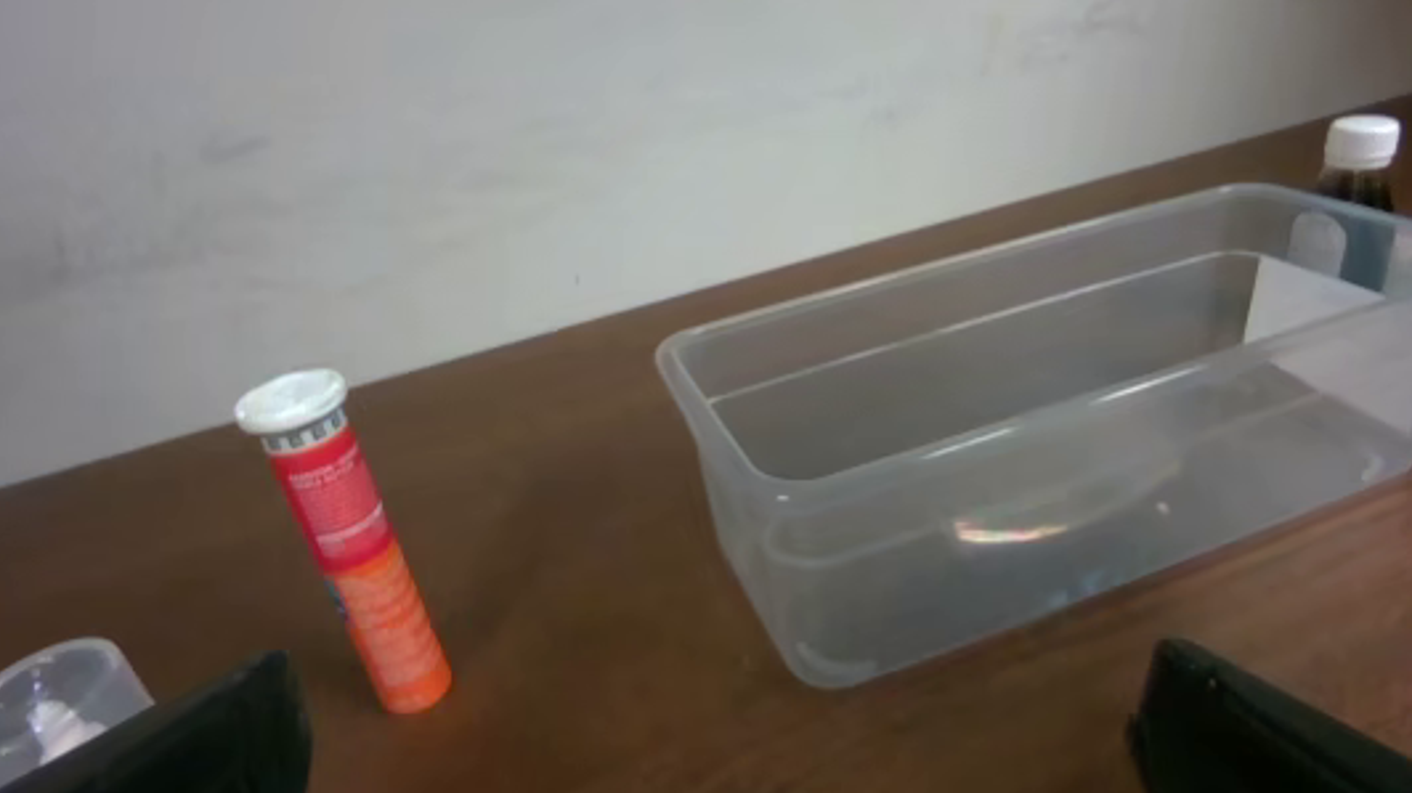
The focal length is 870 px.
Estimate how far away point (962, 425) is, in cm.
42.5
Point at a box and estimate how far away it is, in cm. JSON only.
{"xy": [1020, 420], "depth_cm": 28.2}
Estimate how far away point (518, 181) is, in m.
0.61
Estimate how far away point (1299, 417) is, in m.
0.33
